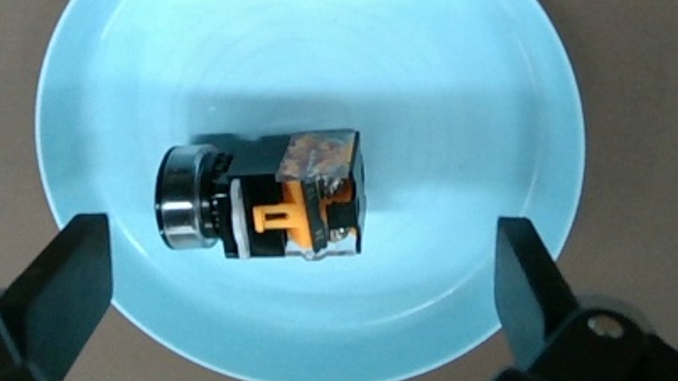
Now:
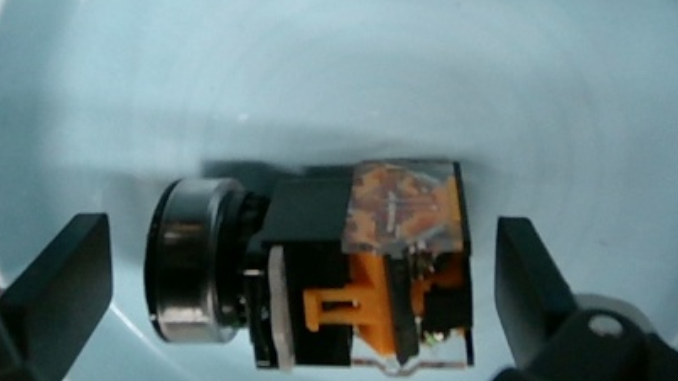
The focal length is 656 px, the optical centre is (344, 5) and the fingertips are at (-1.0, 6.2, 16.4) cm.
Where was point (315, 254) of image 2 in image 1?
[260, 183]
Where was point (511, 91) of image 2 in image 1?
[382, 74]
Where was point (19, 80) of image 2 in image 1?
[65, 92]
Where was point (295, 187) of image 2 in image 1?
[250, 148]
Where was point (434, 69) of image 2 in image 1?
[332, 65]
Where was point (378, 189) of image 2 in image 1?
[305, 148]
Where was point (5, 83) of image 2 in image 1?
[57, 93]
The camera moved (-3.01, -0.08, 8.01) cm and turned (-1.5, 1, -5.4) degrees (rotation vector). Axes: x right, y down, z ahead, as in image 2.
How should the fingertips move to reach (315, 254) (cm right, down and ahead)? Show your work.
Same point in image 1: (260, 183)
Lens distortion: small
Without the rotation = (260, 183) rotated by (1.5, -1, 5.4) degrees = (233, 156)
Parallax in y = 156 - 254 = -98 px
Pixels from centre = 156 - 5 = 151 px
Depth = (focal length * move down - pixels from centre * move ahead) / parallax = (656 * (-0.08) - 151 * 8.01) / (-98) = (-52.48 - 1209.51) / (-98) = -1261.99 / (-98) = 12.9 cm
Right of the camera = (x - centre x) * depth / focal length = (315 - 344) * 12.9 / 656 = -0.6 cm
Down from the camera = (y - centre y) * depth / focal length = (254 - 5) * 12.9 / 656 = 4.9 cm
From the fingertips = (right, down, depth) - fingertips = (-0.6, 4.9, 12.9) - (-1.0, 6.2, 16.4) = (0.4, -1.3, -3.5) cm
Would the fingertips close on that exact spot? maybe
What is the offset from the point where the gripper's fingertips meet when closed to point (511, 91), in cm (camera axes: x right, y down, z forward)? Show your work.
Same point in image 1: (382, 74)
Lens distortion: small
Without the rotation = (382, 74) rotated by (1.5, -1, 5.4) degrees = (365, 59)
Parallax in x = 365 - 511 = -146 px
Pixels from centre = 365 - 344 = 21 px
Depth = (focal length * move right - pixels from centre * move ahead) / parallax = (656 * (-3.01) - 21 * 8.01) / (-146) = (-1974.56 - 168.21) / (-146) = -2142.77 / (-146) = 14.7 cm
Right of the camera = (x - centre x) * depth / focal length = (511 - 344) * 14.7 / 656 = 3.7 cm
Down from the camera = (y - centre y) * depth / focal length = (91 - 5) * 14.7 / 656 = 1.9 cm
From the fingertips = (right, down, depth) - fingertips = (3.7, 1.9, 14.7) - (-1.0, 6.2, 16.4) = (4.7, -4.3, -1.7) cm
Would the fingertips close on that exact spot? no
